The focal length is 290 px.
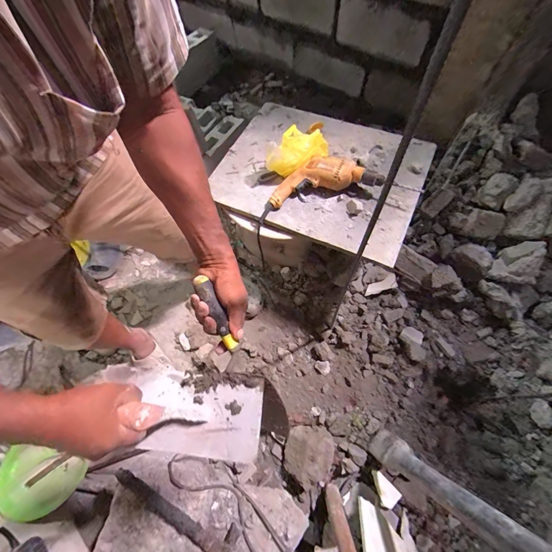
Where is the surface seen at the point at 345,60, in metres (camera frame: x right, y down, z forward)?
(0.317, -0.983, 1.299)

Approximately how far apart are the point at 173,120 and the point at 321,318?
0.805 metres

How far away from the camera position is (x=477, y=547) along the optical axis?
711 mm

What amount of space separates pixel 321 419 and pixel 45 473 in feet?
2.650

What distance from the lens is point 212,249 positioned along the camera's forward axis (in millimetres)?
443

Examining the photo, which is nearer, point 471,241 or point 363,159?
point 363,159

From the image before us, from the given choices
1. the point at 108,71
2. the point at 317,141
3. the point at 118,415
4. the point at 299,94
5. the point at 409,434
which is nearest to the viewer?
the point at 108,71

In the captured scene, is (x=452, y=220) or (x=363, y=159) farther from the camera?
(x=452, y=220)

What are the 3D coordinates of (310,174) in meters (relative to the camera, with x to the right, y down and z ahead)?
(0.097, -0.290, 0.813)

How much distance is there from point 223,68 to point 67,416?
69.60 inches

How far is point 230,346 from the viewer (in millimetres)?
456

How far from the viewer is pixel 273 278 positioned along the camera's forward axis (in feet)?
3.664

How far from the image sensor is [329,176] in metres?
0.797

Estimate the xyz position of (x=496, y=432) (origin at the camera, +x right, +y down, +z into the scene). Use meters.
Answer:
(0.667, 0.473, 0.862)

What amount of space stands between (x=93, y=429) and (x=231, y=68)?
69.88 inches

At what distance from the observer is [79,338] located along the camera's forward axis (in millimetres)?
686

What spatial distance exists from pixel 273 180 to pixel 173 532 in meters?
0.944

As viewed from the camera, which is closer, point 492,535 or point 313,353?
point 492,535

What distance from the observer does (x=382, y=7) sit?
107.7 centimetres

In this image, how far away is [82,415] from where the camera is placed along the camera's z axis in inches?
12.72

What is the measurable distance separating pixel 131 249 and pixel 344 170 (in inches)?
36.28

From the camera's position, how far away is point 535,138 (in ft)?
2.915

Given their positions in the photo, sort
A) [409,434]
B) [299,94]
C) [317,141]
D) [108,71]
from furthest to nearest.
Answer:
1. [299,94]
2. [409,434]
3. [317,141]
4. [108,71]
